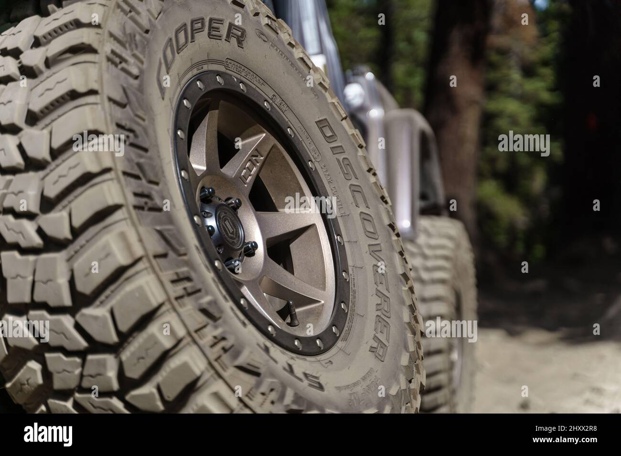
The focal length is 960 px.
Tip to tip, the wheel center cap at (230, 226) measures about 8 cm.
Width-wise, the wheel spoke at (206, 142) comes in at 4 cm.
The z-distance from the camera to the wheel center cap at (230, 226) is 153 cm.
